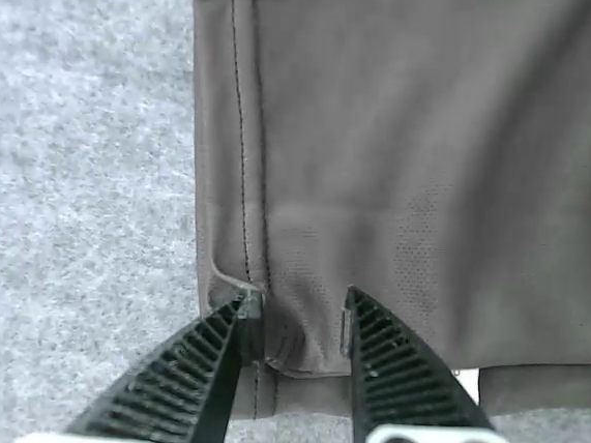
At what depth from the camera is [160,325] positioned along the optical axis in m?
0.158

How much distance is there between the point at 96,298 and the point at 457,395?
0.119 m

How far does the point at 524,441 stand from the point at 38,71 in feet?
0.656

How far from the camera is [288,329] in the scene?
145 millimetres

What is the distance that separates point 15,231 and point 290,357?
3.96 inches

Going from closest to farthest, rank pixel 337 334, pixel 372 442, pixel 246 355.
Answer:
pixel 372 442
pixel 246 355
pixel 337 334

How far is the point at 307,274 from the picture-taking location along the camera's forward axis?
0.147 metres

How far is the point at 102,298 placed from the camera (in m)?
0.157

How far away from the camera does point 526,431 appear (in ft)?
0.525

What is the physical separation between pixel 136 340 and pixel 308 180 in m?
0.080

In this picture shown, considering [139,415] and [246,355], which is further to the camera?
[246,355]

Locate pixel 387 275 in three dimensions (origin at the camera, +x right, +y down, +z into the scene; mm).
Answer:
(29, 17, 150)

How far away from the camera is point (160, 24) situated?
14.6 centimetres

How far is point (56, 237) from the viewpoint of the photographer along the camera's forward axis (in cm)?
15.5

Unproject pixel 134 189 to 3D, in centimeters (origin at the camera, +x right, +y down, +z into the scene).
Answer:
(-5.3, -1.0, 15.3)

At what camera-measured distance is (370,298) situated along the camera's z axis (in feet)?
0.410

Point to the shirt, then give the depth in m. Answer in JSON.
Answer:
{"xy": [392, 135], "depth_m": 0.149}

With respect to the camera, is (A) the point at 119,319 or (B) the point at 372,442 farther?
(A) the point at 119,319
